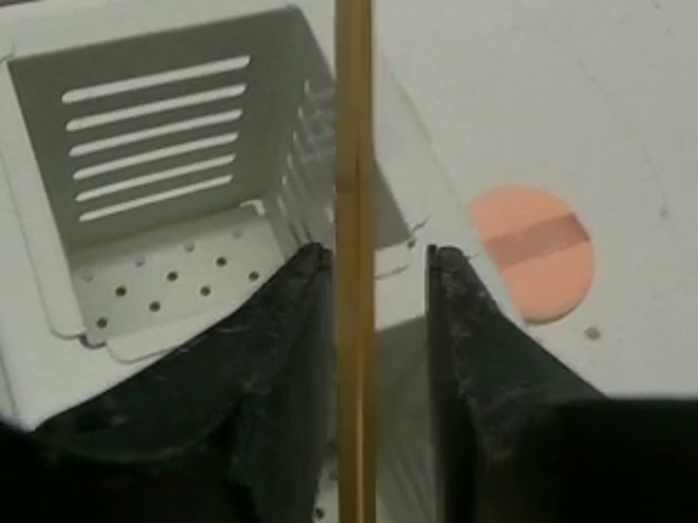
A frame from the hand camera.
Of pixel (x=679, y=41) and pixel (x=276, y=147), the camera is closer to pixel (x=276, y=147).
Pixel (x=605, y=154) sits 39 cm from the camera.
Of pixel (x=305, y=212) and pixel (x=481, y=352), the camera is farther from pixel (x=305, y=212).
The distance of pixel (x=605, y=154) from pixel (x=463, y=127) is about 7 cm.
